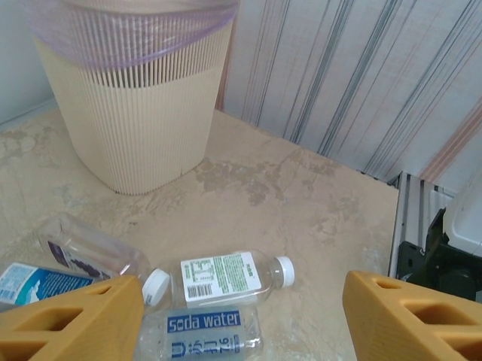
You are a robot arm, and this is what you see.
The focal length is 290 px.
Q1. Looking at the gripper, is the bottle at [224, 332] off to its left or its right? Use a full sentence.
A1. The bottle at [224, 332] is positioned to the gripper's left.

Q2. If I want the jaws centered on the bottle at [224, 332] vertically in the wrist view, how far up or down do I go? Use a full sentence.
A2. In the gripper frame, the vertical correction needed to align with the bottle at [224, 332] is 199 millimetres down.

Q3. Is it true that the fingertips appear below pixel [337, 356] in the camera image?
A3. No.

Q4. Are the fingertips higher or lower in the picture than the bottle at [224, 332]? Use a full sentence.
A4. In the picture, the fingertips appear higher than the bottle at [224, 332].

